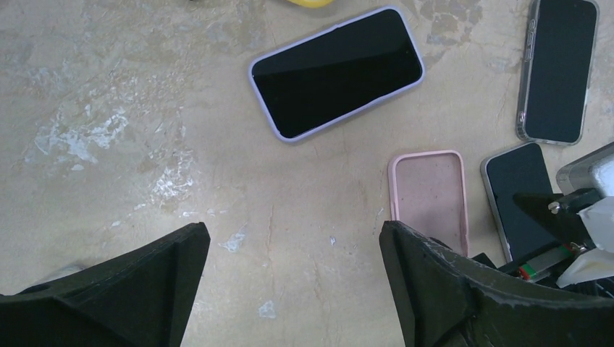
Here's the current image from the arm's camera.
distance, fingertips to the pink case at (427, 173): 197 mm.
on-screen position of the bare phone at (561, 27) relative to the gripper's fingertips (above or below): Above.
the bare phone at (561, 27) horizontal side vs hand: Right.
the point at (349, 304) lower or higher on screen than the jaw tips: Lower.
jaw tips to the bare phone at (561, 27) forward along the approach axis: 241 mm.
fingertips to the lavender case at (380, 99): 172 mm.
